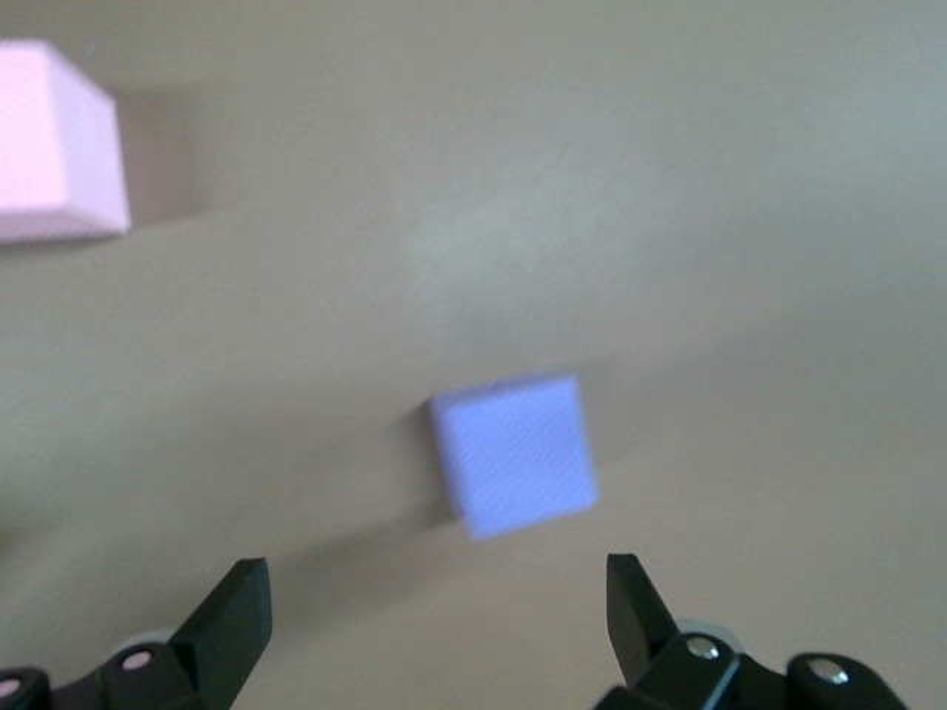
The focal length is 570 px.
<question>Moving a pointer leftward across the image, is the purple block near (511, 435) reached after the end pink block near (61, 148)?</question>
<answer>No</answer>
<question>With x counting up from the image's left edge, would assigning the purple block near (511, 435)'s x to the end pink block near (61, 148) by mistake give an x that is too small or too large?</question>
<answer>Too large</answer>
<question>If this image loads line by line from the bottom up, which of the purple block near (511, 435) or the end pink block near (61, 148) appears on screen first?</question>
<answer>The purple block</answer>
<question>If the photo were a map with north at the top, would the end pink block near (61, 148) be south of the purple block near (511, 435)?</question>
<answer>No</answer>
